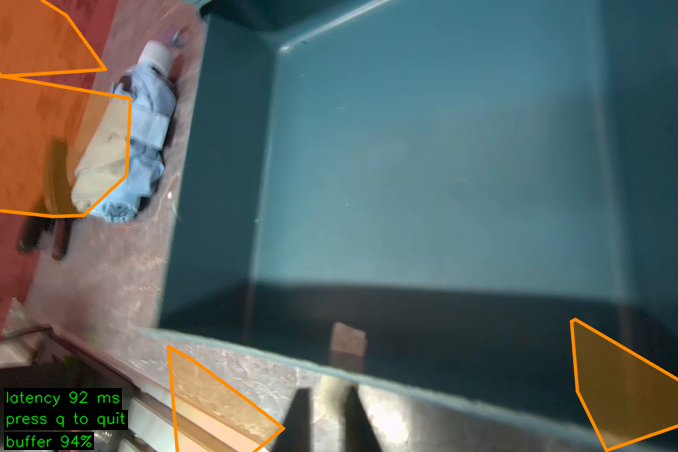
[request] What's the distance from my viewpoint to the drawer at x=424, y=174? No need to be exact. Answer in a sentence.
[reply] It's 140 mm away.
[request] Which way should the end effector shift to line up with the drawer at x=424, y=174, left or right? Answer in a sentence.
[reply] The answer is right.
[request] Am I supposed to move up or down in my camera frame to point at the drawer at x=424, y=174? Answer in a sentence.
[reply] It's up.
